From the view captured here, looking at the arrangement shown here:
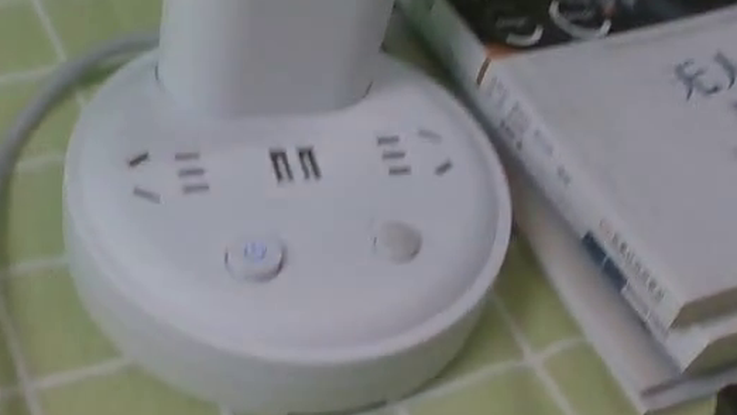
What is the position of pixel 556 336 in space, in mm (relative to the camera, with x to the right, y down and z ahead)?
(57, 39, 389)

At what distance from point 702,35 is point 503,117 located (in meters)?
0.080

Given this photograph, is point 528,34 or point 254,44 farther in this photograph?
point 528,34

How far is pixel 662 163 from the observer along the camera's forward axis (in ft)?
1.279

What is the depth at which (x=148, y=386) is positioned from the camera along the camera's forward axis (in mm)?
355

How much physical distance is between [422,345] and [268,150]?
0.250ft

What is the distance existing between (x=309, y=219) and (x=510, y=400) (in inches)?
3.07

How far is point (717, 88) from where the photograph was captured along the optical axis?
417mm

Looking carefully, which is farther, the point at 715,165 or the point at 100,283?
the point at 715,165

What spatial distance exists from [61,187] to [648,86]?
0.189 meters

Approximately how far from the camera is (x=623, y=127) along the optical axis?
39.7cm

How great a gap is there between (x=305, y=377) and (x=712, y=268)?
0.392 feet

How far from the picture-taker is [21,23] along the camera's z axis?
445 mm

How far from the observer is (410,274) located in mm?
356

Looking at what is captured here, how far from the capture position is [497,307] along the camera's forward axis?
15.44 inches

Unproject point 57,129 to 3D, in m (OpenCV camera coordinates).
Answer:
(-0.101, -0.026, 0.412)

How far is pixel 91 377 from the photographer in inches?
13.91

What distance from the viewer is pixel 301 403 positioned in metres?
0.349

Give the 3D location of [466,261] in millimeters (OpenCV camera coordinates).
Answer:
(28, 15, 364)

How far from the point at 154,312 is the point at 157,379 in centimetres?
2.6

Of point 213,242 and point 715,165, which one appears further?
point 715,165
